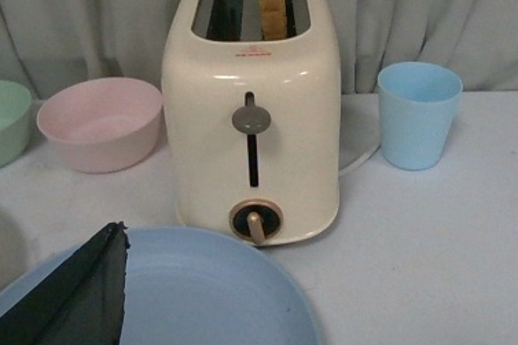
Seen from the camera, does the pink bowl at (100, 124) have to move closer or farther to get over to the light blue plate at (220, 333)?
closer

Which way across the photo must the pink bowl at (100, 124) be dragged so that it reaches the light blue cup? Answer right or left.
right

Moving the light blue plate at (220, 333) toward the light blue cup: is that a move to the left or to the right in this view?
right

